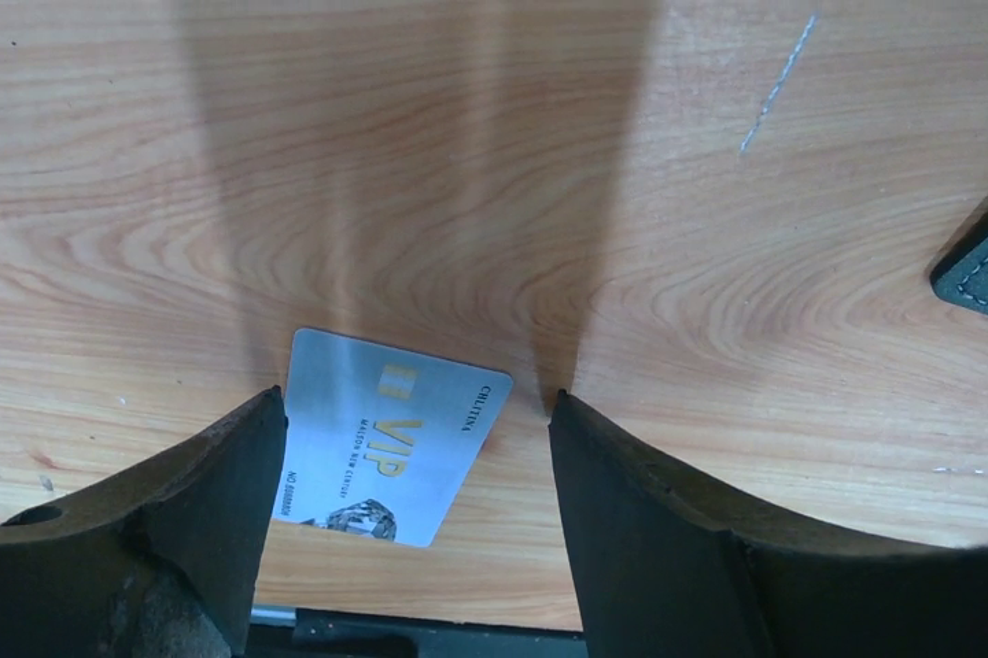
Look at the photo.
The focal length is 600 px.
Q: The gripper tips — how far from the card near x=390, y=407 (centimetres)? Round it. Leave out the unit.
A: 1
